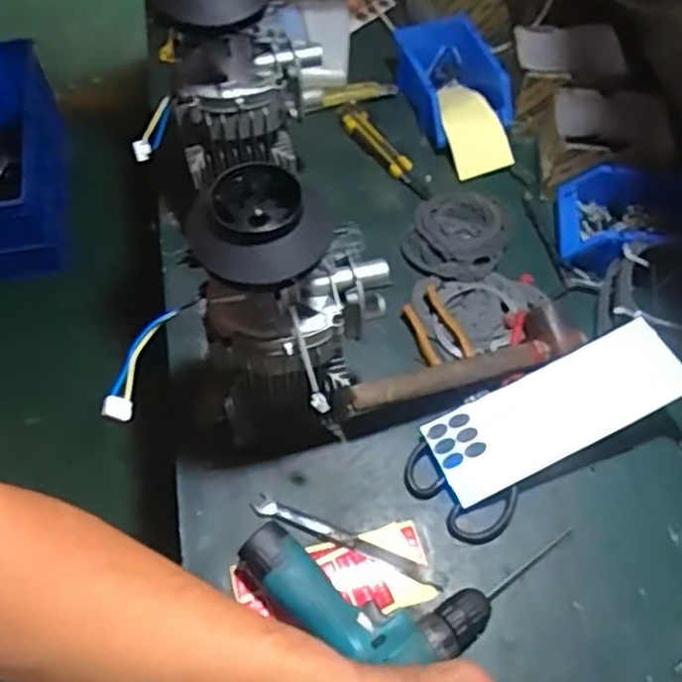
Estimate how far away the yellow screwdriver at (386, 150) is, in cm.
97.1
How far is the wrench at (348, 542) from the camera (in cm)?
71.0
